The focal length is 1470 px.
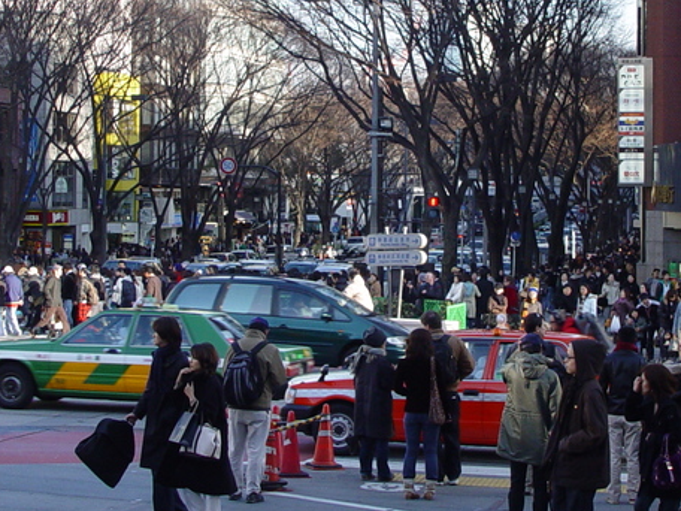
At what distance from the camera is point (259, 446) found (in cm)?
1304

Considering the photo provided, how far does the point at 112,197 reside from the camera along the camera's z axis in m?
61.2

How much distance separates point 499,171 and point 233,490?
96.0ft

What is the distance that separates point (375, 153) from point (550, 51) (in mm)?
7519

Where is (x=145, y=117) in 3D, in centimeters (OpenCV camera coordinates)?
(-1019, -726, 7728)

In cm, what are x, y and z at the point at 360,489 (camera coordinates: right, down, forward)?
(20, 222, 1426)

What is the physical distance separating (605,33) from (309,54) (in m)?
14.8

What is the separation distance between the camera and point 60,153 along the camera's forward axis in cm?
5176

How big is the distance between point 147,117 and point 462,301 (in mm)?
48416

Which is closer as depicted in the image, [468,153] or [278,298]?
[278,298]

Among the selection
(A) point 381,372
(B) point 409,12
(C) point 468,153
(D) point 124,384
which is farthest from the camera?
(C) point 468,153

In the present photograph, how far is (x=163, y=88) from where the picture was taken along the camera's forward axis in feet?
175

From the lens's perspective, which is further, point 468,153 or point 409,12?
point 468,153

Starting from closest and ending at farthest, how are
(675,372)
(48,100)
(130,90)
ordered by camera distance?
1. (675,372)
2. (48,100)
3. (130,90)

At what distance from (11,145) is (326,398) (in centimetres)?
3427

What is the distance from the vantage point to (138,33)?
1919 inches

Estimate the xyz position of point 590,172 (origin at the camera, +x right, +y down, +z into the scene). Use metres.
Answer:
(11.73, -3.87, 68.18)

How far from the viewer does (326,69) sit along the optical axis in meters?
36.5

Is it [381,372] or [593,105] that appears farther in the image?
[593,105]

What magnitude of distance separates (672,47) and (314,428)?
26432 mm

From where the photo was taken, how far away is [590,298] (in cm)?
3240

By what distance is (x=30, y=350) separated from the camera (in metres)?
19.9

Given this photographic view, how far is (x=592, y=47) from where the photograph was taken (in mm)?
46284
